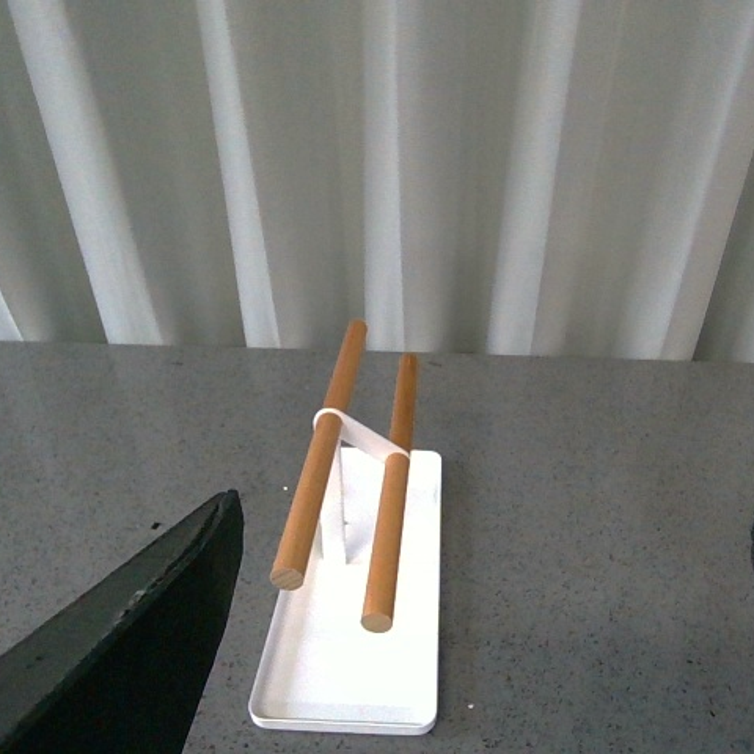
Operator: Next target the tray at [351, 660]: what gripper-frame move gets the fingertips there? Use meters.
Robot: 0.059 m left, 0.262 m down and 0.167 m forward from the fingertips.
